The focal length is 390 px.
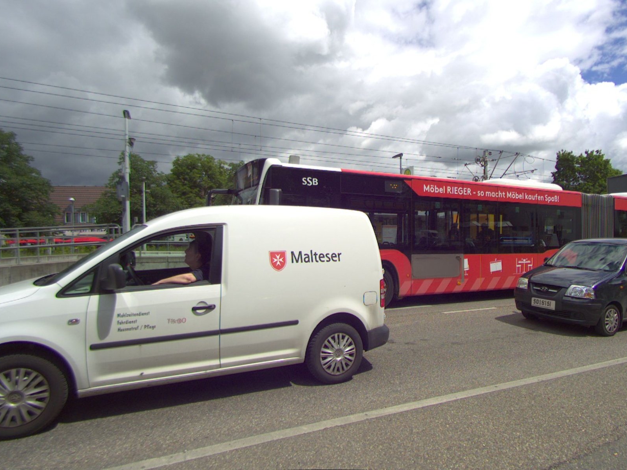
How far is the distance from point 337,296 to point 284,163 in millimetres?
4290

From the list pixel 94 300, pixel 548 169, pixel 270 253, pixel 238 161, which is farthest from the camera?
pixel 548 169

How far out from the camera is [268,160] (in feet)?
23.4

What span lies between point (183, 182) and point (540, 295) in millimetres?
53233

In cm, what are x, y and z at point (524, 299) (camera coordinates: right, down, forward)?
(380, 111, 678)

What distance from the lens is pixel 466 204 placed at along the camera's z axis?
39.1ft

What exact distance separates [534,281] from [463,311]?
61.2 inches

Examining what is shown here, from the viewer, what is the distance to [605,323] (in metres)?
5.98

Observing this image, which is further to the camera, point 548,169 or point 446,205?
point 548,169

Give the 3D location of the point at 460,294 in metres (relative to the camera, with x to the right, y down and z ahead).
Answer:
(3.81, 1.49, 9.83)

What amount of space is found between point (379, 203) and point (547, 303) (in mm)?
5319

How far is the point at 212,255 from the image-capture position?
11.7 feet

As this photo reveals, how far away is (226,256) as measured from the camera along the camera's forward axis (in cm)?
359

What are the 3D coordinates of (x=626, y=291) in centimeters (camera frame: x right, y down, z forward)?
(529, 93, 631)

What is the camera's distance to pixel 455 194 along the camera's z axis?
890 cm

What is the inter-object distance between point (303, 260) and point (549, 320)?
5.40 metres

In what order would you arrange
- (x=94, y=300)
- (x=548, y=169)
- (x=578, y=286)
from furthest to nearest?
(x=548, y=169) > (x=578, y=286) > (x=94, y=300)

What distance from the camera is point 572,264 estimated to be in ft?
21.5

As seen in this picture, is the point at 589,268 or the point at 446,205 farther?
the point at 446,205

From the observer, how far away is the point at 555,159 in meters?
53.0

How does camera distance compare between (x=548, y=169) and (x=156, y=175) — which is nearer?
(x=156, y=175)

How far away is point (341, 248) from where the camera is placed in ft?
13.5

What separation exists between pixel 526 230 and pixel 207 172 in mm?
48062
